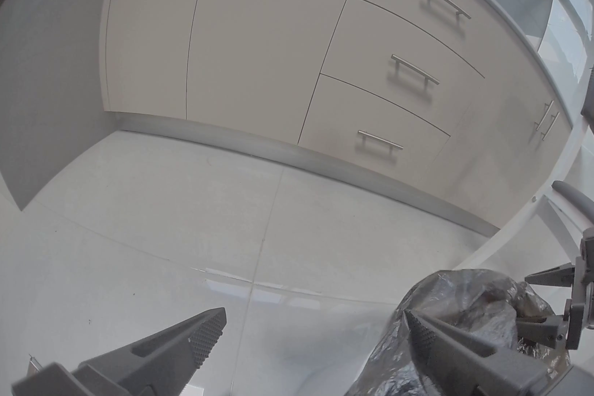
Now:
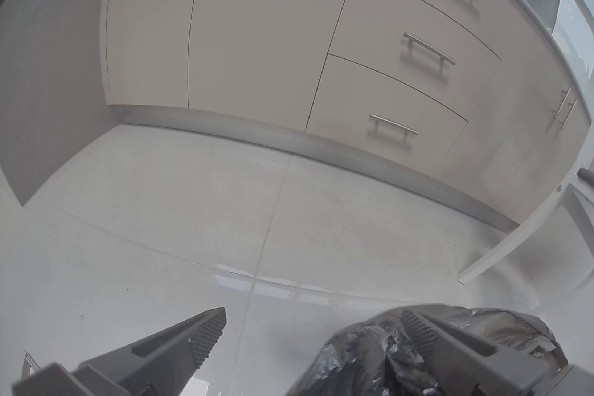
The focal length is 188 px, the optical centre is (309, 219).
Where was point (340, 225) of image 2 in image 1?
[329, 233]
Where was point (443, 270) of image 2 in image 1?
[426, 274]
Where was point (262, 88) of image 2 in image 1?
[258, 103]
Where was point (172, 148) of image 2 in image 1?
[169, 158]
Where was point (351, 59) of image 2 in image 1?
[342, 79]
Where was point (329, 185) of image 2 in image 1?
[319, 196]
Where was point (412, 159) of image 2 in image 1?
[397, 171]
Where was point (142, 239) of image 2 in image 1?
[145, 246]
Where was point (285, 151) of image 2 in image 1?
[278, 162]
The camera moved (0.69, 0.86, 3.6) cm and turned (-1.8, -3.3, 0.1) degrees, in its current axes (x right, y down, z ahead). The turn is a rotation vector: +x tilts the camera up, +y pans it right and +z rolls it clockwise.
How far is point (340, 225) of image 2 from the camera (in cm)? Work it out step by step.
Match in image 1: (329, 233)
Lens distortion: small
Corrected for the turn = (329, 233) rotated by (1.8, 3.3, -0.1) degrees = (340, 227)
Shift in y = 227 − 225 = 2 px, too small to triangulate
Depth ≈ 46.2 cm
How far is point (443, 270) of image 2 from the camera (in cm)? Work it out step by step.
Match in image 1: (426, 274)
Lens distortion: too large to triangulate
Depth ≈ 45.0 cm
